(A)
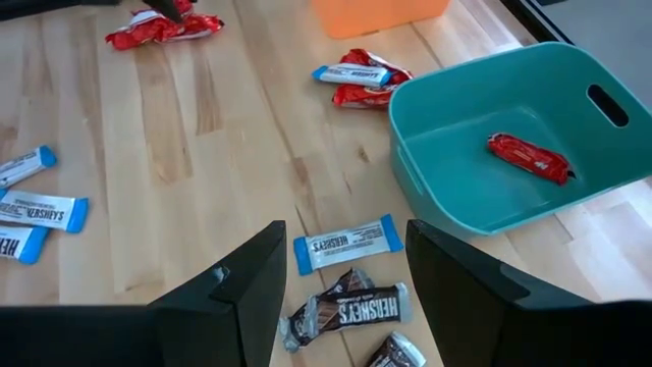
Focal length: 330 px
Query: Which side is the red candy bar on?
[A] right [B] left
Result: [A]
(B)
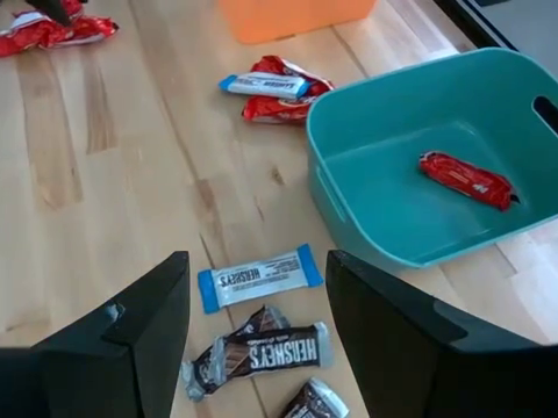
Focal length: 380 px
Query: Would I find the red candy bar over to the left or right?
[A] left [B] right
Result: [B]
